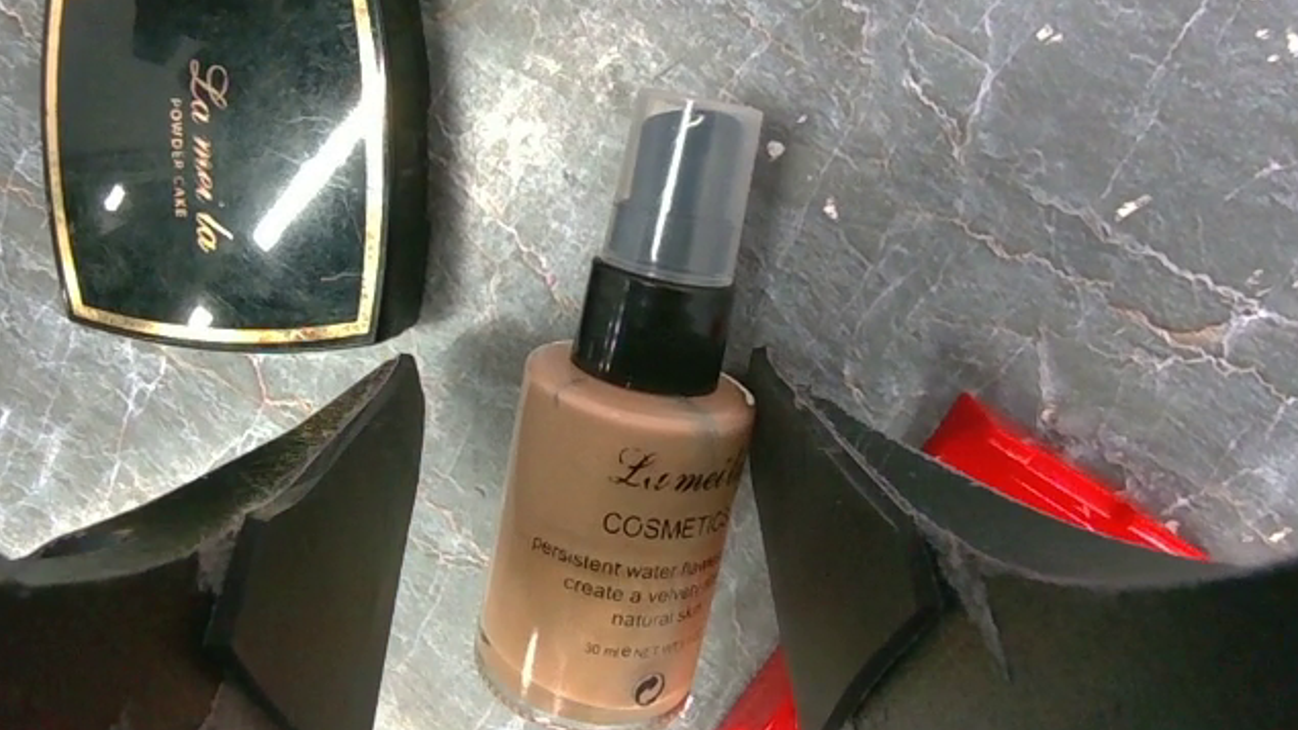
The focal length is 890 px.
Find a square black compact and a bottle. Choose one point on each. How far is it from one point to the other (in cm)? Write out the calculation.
Square black compact: at (232, 60), depth ≈ 14.4 cm
Bottle: at (636, 416), depth ≈ 12.3 cm
Offset in the image plane ≈ 8.5 cm
Depth offset = 14.4 − 12.3 = 2.1 cm
Distance = √(offset in the image plane² + depth offset²) = √(8.5² + 2.1²) = 8.8 cm
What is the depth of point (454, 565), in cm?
17.0
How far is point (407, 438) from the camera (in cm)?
13.6
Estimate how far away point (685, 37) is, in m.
0.15
